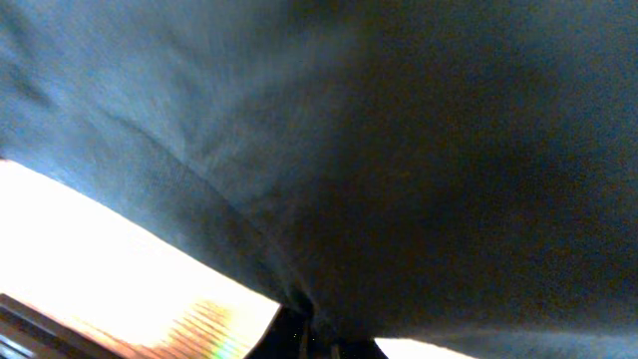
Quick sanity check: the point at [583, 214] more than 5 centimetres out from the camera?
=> Yes.
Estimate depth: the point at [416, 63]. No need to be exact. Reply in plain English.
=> The point at [416, 63] lies at roughly 9 centimetres from the camera.
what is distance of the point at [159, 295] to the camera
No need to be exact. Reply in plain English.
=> The range from the camera to the point at [159, 295] is 17 centimetres.
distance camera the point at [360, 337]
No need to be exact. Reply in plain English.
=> The point at [360, 337] appears at a camera distance of 6 centimetres.
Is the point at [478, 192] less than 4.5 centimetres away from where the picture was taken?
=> No.
